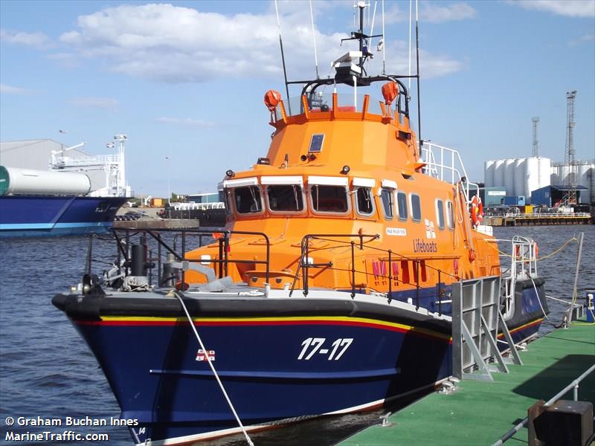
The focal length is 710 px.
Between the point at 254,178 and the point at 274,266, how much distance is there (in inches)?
57.1

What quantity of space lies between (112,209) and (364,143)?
172 feet

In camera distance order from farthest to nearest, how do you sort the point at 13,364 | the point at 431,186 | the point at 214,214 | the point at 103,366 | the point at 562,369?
the point at 214,214
the point at 13,364
the point at 431,186
the point at 562,369
the point at 103,366

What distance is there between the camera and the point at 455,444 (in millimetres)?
6336

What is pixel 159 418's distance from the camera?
755 cm

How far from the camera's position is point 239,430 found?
26.1 feet

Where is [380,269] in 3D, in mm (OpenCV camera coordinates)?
(1070, 600, 9125)

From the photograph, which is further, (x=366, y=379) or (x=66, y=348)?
(x=66, y=348)

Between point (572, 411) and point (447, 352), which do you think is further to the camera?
point (447, 352)

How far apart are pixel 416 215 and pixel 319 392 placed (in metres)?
3.19

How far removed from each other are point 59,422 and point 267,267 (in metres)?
4.73

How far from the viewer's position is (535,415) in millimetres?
5715

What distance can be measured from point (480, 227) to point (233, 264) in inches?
244

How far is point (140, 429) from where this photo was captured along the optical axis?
298 inches

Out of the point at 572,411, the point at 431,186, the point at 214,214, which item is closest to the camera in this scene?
the point at 572,411

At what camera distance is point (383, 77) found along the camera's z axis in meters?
11.4

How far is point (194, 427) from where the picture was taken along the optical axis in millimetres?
7711

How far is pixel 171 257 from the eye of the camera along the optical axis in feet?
26.5

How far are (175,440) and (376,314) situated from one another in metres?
2.64

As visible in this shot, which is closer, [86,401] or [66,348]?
[86,401]

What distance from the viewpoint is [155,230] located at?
7.70m

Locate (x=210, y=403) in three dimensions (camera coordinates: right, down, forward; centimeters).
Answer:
(-95, 196, 768)

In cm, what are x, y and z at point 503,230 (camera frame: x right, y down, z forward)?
(1820, 69, 6256)
